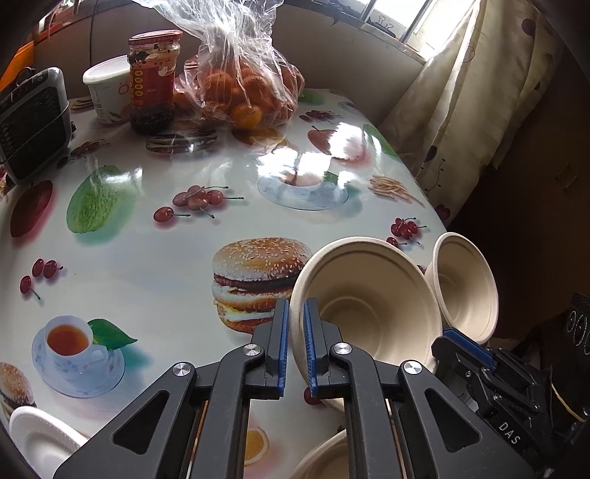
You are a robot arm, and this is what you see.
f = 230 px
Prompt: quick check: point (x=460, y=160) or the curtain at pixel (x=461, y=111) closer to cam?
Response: the curtain at pixel (x=461, y=111)

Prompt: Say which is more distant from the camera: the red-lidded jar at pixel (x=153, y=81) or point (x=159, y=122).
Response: point (x=159, y=122)

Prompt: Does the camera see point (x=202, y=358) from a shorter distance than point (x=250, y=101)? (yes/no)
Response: yes

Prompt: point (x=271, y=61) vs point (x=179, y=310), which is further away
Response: point (x=271, y=61)

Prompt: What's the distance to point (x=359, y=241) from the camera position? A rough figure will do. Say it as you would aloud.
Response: six inches

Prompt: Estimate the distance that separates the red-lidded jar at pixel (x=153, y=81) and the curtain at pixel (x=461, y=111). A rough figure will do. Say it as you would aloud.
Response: twenty-one inches

